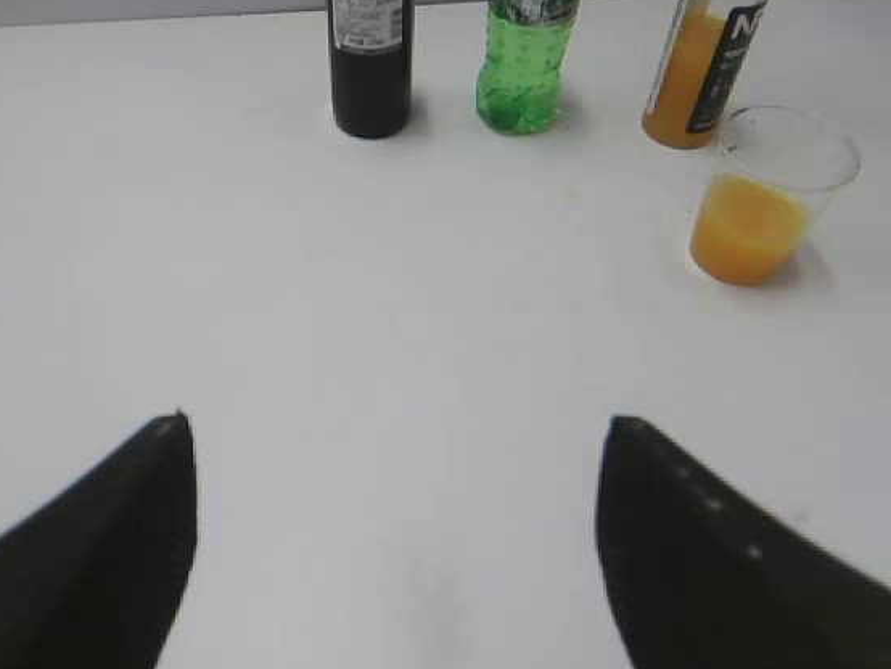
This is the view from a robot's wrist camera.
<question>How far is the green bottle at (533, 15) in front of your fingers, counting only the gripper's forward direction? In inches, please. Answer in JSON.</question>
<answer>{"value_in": 17.0}</answer>
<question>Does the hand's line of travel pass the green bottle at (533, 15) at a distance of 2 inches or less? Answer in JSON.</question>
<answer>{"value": false}</answer>
